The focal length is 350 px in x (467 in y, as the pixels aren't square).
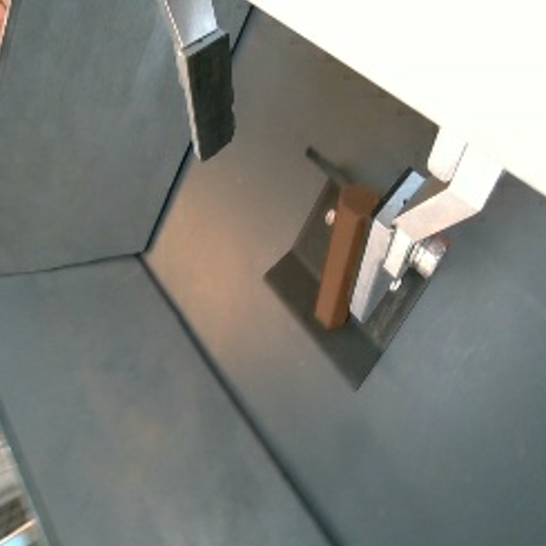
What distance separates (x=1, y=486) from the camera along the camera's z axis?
1.027 metres

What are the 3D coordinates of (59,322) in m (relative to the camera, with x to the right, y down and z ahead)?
(-0.268, 0.046, 0.426)

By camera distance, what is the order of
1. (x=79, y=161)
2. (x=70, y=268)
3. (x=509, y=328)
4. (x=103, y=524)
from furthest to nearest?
(x=70, y=268)
(x=79, y=161)
(x=103, y=524)
(x=509, y=328)

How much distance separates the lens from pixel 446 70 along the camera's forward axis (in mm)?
71

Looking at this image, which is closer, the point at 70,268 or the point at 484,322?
the point at 484,322

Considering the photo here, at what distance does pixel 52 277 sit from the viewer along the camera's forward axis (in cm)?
45.2

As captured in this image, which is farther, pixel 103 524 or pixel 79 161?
pixel 79 161

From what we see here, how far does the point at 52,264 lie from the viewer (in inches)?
17.79

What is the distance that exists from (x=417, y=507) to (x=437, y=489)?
0.076 ft

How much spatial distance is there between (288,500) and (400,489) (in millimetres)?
111

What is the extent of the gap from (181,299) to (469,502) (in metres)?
0.344

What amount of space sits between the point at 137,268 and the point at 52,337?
0.388 feet

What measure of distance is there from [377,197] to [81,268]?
39.2 cm

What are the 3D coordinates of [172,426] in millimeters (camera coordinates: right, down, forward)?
(-112, 129, 383)

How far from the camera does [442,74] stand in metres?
0.072

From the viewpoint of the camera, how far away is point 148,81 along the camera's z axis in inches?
15.57

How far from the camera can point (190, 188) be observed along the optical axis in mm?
435

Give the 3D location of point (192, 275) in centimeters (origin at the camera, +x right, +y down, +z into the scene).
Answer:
(-10.1, 0.2, 43.6)

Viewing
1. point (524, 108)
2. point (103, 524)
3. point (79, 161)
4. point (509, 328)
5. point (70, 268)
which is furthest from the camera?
point (70, 268)

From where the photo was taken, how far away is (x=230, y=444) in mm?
379

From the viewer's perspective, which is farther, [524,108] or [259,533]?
[259,533]

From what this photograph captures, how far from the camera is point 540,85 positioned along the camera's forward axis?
0.202 ft

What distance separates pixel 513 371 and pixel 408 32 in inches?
11.25
